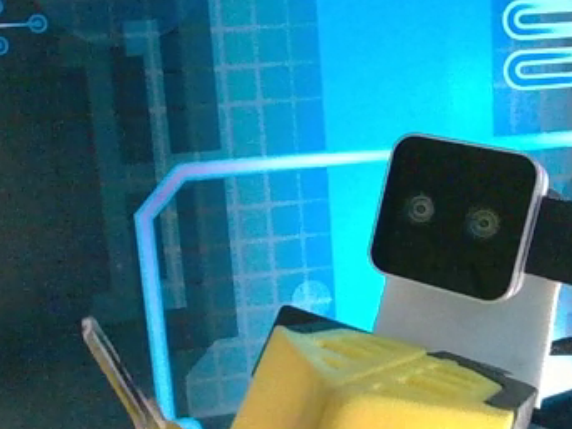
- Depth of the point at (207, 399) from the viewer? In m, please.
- ~0.715 meters.
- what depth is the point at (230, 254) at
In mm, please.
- ~695 millimeters.
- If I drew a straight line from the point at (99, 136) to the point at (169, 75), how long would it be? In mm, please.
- ~93 millimeters.
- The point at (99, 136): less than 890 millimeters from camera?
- Yes.
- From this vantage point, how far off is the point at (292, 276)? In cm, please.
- ~71.0 centimeters.
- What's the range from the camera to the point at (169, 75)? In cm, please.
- ~65.8 centimeters.
